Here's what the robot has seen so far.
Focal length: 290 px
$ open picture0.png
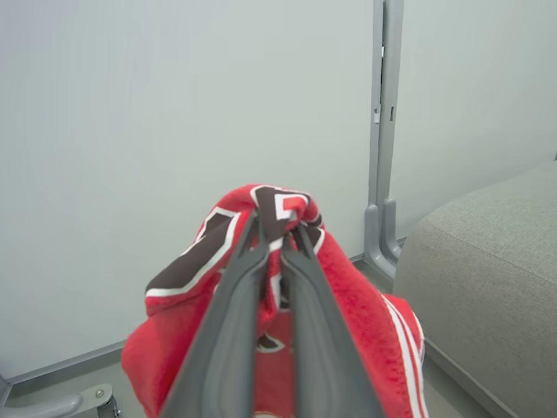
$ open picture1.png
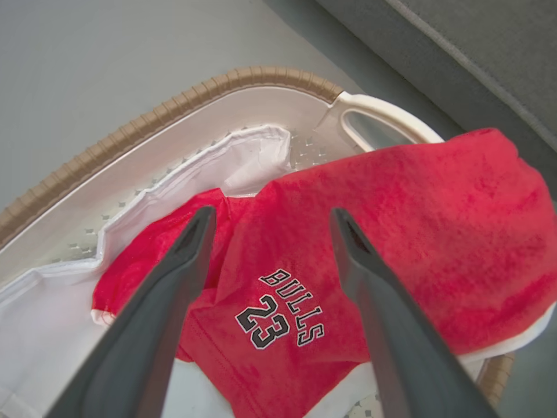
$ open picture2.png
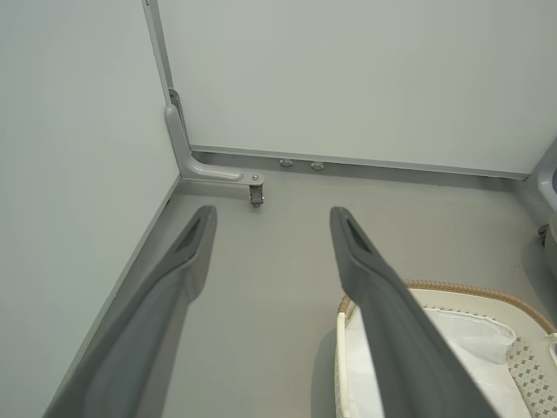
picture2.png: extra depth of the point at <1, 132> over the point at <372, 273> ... 0.169m.
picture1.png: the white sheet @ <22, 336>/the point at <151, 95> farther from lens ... The point at <151, 95>.
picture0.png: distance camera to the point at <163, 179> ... 0.548m.
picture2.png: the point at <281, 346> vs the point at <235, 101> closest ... The point at <281, 346>.
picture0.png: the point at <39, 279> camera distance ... 0.514m.
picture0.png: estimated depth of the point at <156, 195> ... 0.554m.
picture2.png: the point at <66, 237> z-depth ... 0.345m.
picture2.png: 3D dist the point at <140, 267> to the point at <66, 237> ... 0.260m.
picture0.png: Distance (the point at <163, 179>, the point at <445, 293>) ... 0.549m.
